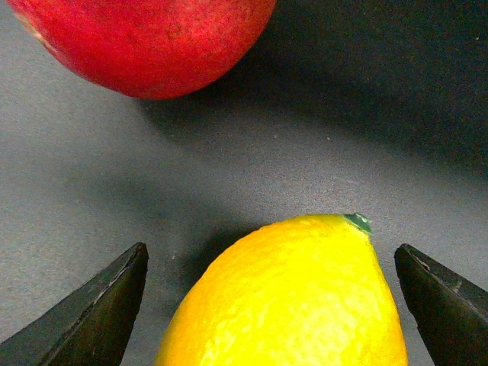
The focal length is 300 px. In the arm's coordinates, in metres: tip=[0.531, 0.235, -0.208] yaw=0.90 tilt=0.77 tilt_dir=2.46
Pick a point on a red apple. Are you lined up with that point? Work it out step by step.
Red apple: pixel (146, 39)
Going straight down, the gripper lands at: (268, 254)
Gap right in the image ≈ -0.033 m
Gap up in the image ≈ 0.048 m
Image right, in the arm's axes = (cos(yaw), sin(yaw)) = (cos(0.90), sin(0.90)) = (0.622, 0.783)
Image up, in the arm's axes = (-sin(yaw), cos(yaw)) = (-0.783, 0.622)
Move = gap right * image right + gap up * image up = -0.033 * (0.622, 0.783) + 0.048 * (-0.783, 0.622) = (-0.058, 0.004) m
Goal = tip + move = (0.531, 0.235) + (-0.058, 0.004) = (0.473, 0.239) m
Length of the move = sqrt((-0.058)^2 + 0.004^2) = 0.058 m
Lined up (within 0.02 m)? 0.058 >= 0.02, so no
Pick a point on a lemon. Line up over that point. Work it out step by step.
Lemon: pixel (290, 298)
Going straight down, the gripper lands at: (268, 254)
Gap right in the image ≈ 0.001 m
Gap up in the image ≈ -0.009 m
Image right, in the arm's axes = (cos(yaw), sin(yaw)) = (cos(0.90), sin(0.90)) = (0.622, 0.783)
Image up, in the arm's axes = (-sin(yaw), cos(yaw)) = (-0.783, 0.622)
Move = gap right * image right + gap up * image up = 0.001 * (0.622, 0.783) + (-0.009) * (-0.783, 0.622) = (0.008, -0.005) m
Goal = tip + move = (0.531, 0.235) + (0.008, -0.005) = (0.539, 0.230) m
Length of the move = sqrt(0.008^2 + (-0.005)^2) = 0.009 m
Lined up already (within 0.02 m)? 0.009 < 0.02, so yes
